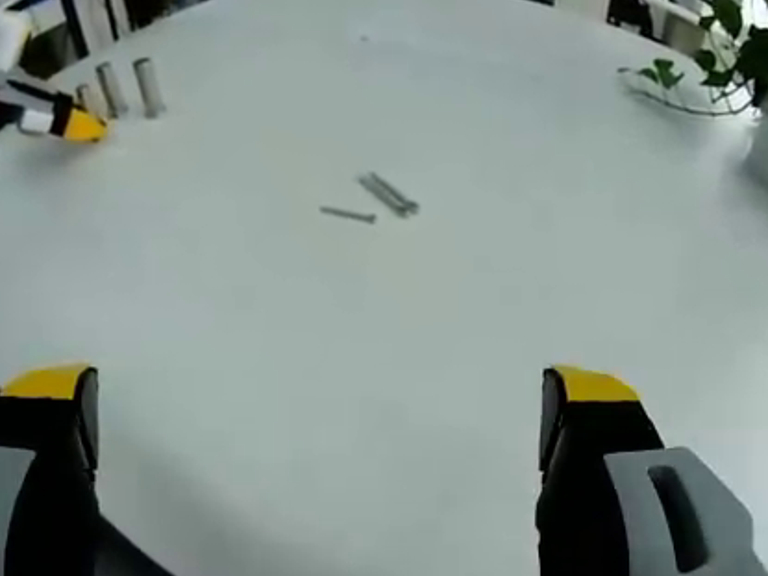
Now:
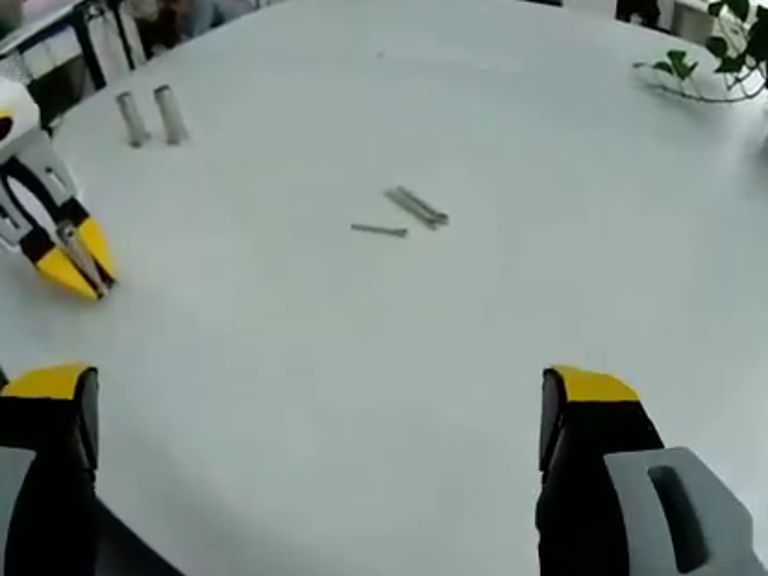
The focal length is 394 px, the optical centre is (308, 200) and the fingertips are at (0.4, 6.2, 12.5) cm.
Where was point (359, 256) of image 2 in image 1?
[333, 242]
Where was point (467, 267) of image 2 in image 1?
[438, 259]
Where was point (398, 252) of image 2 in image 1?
[372, 240]
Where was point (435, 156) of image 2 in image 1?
[412, 145]
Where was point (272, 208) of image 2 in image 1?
[246, 187]
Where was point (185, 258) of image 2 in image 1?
[158, 234]
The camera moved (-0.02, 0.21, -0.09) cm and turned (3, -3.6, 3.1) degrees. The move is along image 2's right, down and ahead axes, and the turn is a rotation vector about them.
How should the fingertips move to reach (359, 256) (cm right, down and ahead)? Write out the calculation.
Match in image 1: (333, 242)
Lens distortion: small
Corrected for the turn = (333, 242) rotated by (-3, 3.6, -3.1) degrees = (361, 261)
Disparity in y = 261 - 256 = 5 px, too small to triangulate
Depth by eye ≈ 25.2 cm
Right of the camera = (x - centre x) × depth / focal length = (359 - 308) × 25.2 / 394 = 3.3 cm
Down from the camera = (y - centre y) × depth / focal length = (256 - 200) × 25.2 / 394 = 3.6 cm
From the fingertips = (right, down, depth) - fingertips = (3.3, 3.6, 25.2) - (0.4, 6.2, 12.5) = (2.9, -2.6, 12.7) cm
If I closed now, would that point be between the fingertips? no
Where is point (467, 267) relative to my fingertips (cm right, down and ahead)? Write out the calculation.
Match in image 1: (438, 259)
Lens distortion: small
Corrected for the turn = (438, 259) rotated by (-3, 3.6, -3.1) degrees = (471, 274)
Disparity in y = 274 - 267 = 7 px, too small to triangulate
Depth by eye ≈ 23.0 cm
Right of the camera ≈ 10.0 cm
Down from the camera ≈ 4.2 cm
From the fingertips = (right, down, depth) - fingertips = (10.0, 4.2, 23.0) - (0.4, 6.2, 12.5) = (9.6, -2.0, 10.5) cm
If I closed now, would that point be between the fingertips? no
